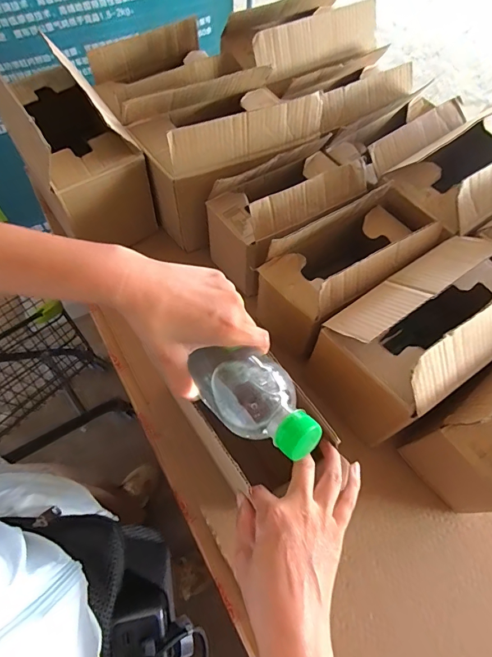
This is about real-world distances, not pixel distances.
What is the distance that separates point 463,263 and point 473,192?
0.10 meters

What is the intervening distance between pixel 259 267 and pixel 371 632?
43.1cm

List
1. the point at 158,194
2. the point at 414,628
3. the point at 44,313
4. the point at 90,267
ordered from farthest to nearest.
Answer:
the point at 44,313 > the point at 158,194 > the point at 414,628 > the point at 90,267

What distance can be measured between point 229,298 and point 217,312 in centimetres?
1.8

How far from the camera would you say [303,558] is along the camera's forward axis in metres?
0.28

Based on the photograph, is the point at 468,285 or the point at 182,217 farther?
the point at 182,217

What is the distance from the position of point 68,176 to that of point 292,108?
0.979ft

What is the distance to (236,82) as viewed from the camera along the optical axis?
54.5 cm

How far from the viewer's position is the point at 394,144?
0.55 meters

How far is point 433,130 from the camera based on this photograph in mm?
568

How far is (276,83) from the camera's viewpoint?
1.956 feet

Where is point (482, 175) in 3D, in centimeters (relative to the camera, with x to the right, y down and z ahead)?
(28.0, -18.2, 45.7)

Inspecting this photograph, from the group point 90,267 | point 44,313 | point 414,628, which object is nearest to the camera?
point 90,267

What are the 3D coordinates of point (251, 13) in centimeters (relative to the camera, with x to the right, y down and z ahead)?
(0.9, -49.3, 60.6)

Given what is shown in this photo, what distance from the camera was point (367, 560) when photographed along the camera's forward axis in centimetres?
46.4

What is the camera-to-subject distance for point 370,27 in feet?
2.04

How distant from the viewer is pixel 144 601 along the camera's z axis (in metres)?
0.37

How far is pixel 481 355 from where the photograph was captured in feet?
1.31

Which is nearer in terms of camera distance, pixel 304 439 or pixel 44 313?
pixel 304 439

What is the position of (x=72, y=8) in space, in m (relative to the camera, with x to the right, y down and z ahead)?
(-0.349, -0.644, 0.787)

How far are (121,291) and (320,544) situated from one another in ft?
0.76

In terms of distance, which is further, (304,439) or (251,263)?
(251,263)

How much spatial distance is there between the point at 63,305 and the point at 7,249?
432 mm
